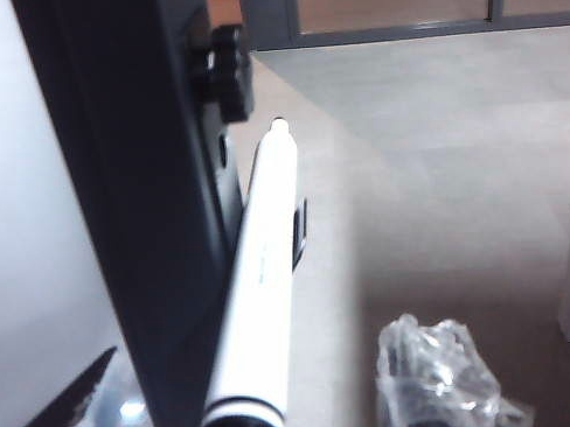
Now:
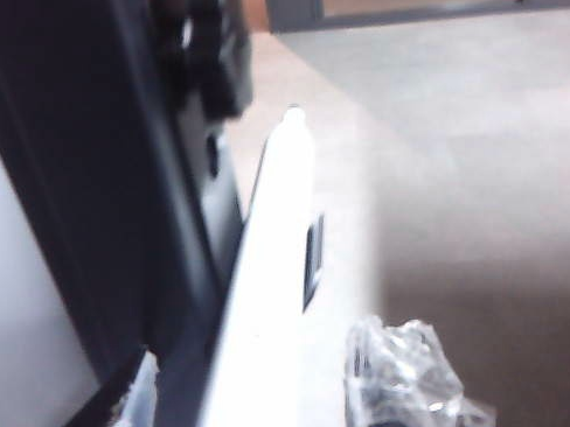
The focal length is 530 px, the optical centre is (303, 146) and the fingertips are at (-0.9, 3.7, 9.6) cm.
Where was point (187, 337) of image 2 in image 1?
[208, 290]
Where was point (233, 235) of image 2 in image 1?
[236, 215]
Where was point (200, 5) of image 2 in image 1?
[220, 39]
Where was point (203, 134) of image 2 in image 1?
[217, 134]
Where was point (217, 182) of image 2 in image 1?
[226, 172]
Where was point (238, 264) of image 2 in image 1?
[241, 239]
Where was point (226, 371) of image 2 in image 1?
[239, 317]
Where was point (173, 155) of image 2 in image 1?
[199, 147]
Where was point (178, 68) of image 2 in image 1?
[204, 84]
